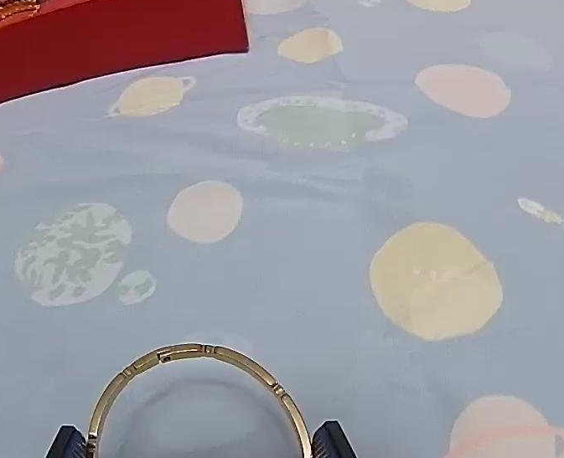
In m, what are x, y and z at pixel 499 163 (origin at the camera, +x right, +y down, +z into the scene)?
(0.093, -0.030, 0.207)

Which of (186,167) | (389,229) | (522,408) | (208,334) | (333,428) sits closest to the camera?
(333,428)

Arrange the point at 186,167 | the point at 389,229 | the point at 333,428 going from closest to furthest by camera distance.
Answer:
the point at 333,428, the point at 389,229, the point at 186,167

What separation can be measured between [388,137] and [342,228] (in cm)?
5.4

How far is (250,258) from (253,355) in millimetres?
38

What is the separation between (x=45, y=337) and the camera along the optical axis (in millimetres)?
170

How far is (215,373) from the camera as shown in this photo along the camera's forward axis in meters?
0.158

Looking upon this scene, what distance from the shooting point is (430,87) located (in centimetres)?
24.2

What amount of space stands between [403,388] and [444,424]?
17mm

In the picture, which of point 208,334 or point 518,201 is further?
point 518,201

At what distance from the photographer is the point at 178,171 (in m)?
0.216

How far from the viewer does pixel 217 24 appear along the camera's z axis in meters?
0.257

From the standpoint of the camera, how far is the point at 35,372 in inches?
6.36

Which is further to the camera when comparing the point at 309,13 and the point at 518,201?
the point at 309,13

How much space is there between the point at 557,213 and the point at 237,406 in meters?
0.145

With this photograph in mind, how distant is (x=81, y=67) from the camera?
10.46 inches

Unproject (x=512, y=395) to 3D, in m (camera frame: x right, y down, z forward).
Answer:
(0.074, 0.048, 0.145)

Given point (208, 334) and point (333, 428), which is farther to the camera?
point (208, 334)

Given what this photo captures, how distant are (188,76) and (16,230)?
11.8cm

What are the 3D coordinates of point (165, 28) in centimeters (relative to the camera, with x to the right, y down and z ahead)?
(-5.7, -10.7, 25.5)

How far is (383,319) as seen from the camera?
166 mm

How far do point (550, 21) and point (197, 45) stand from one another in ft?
0.732

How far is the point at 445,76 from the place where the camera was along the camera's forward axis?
247 mm
